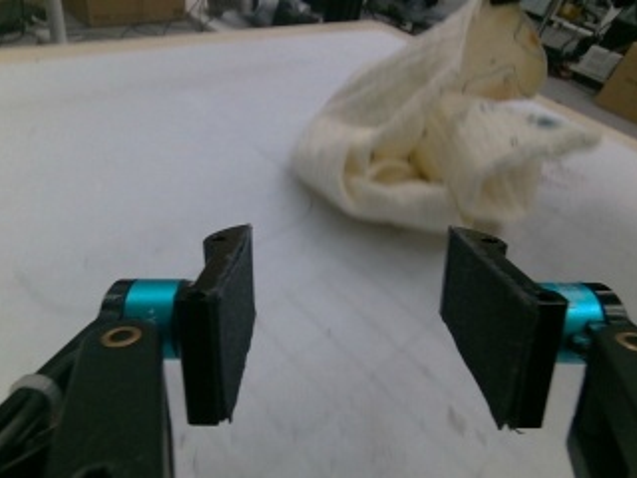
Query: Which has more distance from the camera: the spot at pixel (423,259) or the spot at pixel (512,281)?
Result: The spot at pixel (423,259), it's more distant.
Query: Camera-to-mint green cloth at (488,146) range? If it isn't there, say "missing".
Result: missing
